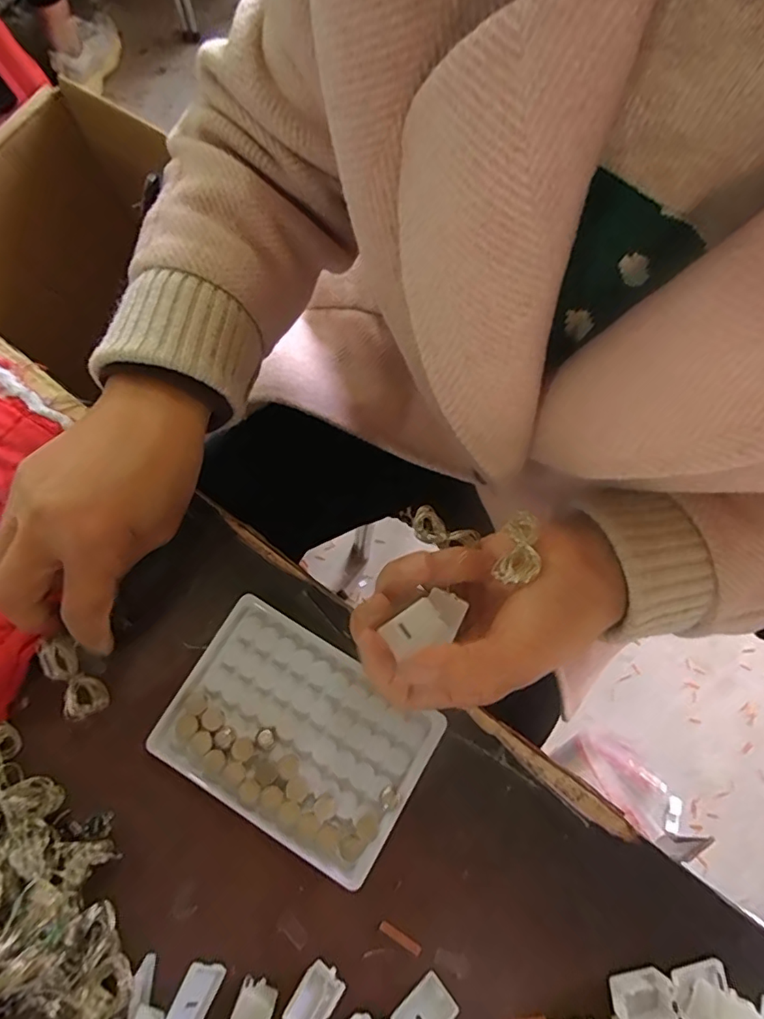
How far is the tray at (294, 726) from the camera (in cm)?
28.4
